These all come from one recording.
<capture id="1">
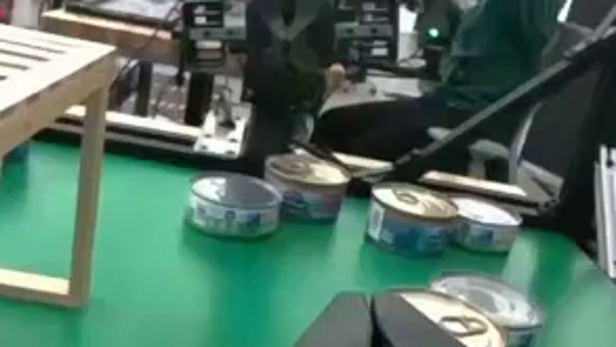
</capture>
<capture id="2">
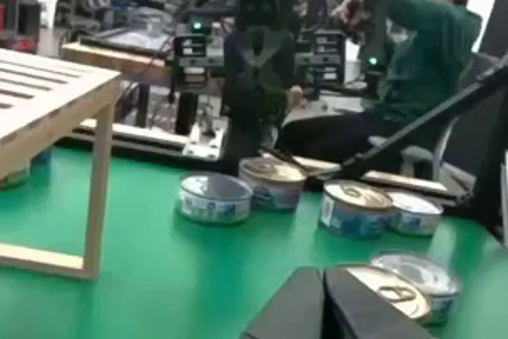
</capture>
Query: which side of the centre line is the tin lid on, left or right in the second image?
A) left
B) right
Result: B) right
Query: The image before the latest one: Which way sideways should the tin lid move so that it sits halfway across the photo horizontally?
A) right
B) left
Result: B) left
